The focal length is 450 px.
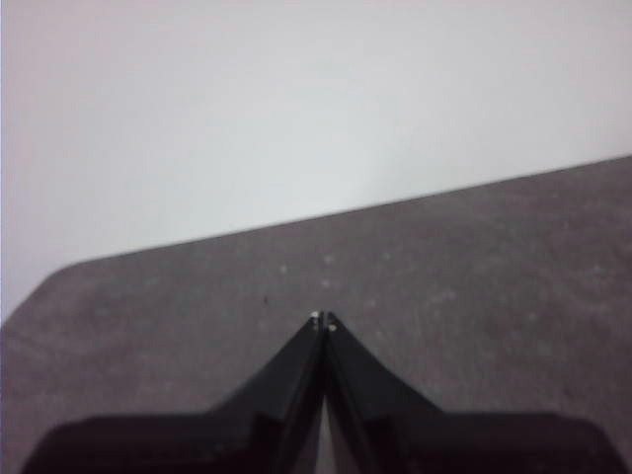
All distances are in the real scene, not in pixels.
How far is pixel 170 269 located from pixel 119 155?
0.200 meters

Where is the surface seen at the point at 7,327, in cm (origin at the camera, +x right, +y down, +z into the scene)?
(-40.3, 11.5, 57.3)

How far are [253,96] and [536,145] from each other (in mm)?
533

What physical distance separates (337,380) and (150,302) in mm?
541

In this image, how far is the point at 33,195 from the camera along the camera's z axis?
0.706 meters

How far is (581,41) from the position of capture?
0.788 metres

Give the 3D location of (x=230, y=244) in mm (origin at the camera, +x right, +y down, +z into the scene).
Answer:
(-155, 11, 747)

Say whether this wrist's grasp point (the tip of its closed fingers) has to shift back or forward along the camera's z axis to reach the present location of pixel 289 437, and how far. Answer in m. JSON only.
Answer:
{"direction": "back", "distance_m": 0.052}

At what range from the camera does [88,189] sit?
71.8cm

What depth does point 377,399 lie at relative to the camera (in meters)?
0.083

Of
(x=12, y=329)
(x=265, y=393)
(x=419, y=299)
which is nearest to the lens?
(x=265, y=393)

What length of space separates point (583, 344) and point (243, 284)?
0.390 m

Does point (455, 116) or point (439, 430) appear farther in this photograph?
point (455, 116)

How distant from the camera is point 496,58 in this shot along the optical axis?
2.534 feet

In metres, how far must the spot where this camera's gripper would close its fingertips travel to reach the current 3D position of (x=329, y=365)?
0.026

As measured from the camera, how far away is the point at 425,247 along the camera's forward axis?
628 mm

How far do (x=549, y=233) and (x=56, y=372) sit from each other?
2.026 ft

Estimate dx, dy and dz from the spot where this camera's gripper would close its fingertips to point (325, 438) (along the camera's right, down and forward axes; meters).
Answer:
(0.002, 0.122, 0.199)

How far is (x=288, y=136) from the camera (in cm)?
75.1

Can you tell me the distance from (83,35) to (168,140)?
18.2cm

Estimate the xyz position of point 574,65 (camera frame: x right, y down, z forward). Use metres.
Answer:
(0.447, -0.307, 0.802)

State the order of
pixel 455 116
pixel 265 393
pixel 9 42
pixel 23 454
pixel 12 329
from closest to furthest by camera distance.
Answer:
pixel 265 393
pixel 23 454
pixel 12 329
pixel 9 42
pixel 455 116

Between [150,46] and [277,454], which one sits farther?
[150,46]

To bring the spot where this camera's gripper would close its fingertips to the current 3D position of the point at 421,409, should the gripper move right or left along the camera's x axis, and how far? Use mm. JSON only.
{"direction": "right", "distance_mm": 17}

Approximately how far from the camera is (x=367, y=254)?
0.633 m

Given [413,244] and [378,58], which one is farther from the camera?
[378,58]

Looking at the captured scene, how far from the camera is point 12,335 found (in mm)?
554
